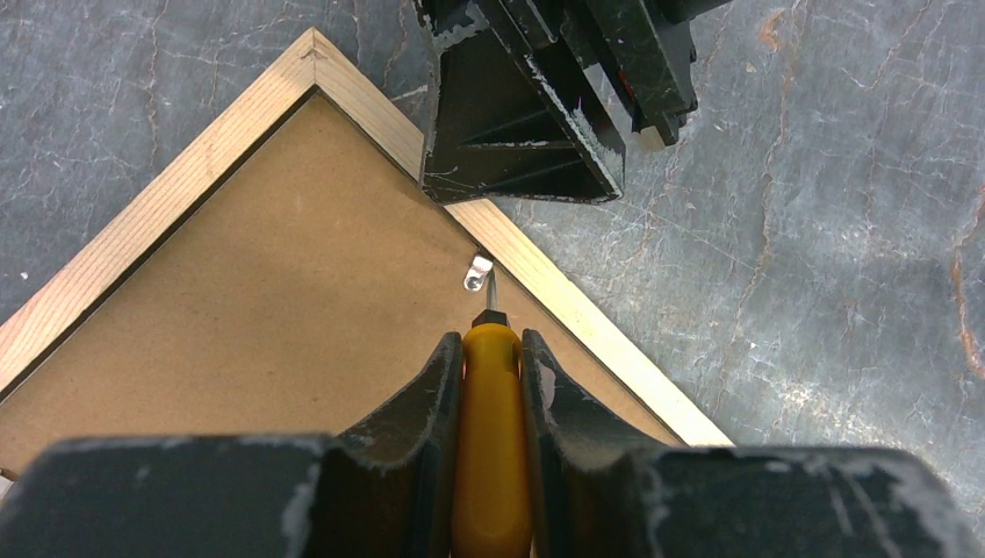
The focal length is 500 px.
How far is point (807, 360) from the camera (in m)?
0.25
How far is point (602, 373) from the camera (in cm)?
22.3
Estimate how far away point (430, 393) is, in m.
0.10
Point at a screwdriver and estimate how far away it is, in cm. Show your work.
Location: (490, 500)
Opposite edges: (460, 414), (523, 414)
Apparent size = 523 − 460 = 63 px
Actual size ≈ 1.1 cm
Depth = focal length × actual size / apparent size = 500 × 1.1 / 63 = 8.7 cm
